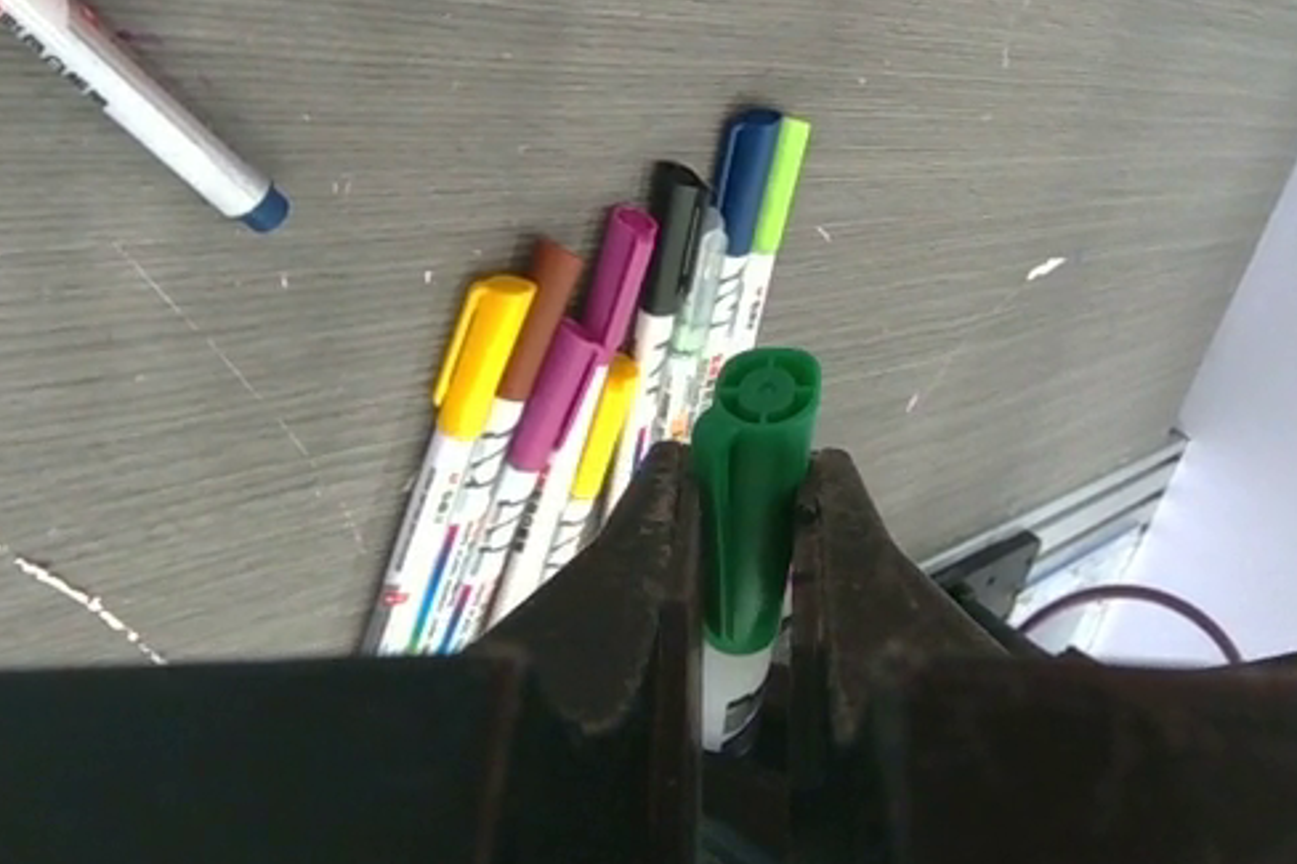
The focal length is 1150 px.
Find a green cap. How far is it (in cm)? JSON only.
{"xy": [793, 139], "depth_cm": 31.9}
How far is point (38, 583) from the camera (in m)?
0.23
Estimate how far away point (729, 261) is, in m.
0.33
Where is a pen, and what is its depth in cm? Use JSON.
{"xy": [495, 307], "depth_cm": 27.2}
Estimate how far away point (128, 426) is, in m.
0.23
